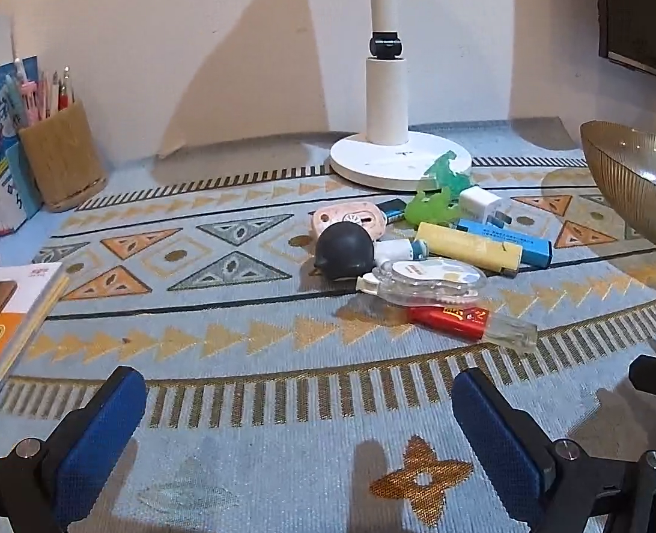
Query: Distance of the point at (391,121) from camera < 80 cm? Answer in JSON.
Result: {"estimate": true}
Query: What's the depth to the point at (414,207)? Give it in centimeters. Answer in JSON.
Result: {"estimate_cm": 28.1}
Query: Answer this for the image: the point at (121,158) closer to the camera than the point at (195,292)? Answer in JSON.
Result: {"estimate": false}
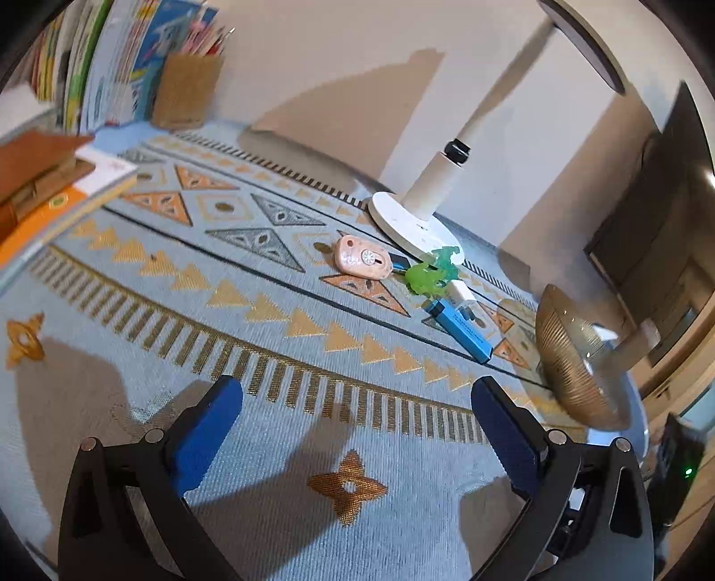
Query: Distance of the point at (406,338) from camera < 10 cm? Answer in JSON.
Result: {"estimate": false}
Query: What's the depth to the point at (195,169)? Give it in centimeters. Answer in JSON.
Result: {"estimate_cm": 23.8}
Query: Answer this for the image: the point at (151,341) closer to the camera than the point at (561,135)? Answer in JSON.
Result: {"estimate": true}
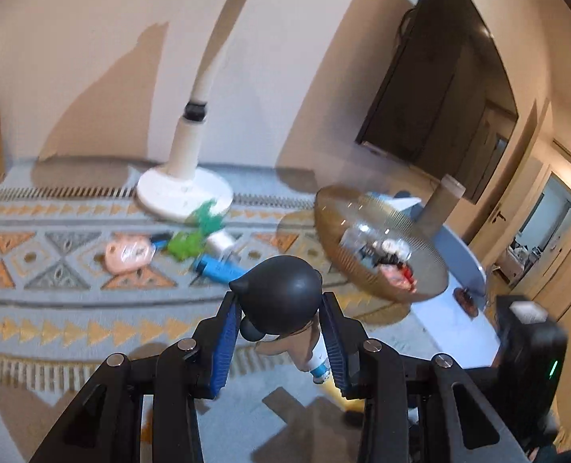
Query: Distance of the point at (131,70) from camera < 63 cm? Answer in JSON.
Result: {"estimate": true}
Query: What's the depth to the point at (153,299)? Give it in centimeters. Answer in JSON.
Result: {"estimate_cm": 21.5}
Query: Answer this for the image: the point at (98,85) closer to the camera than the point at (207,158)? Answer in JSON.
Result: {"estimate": true}
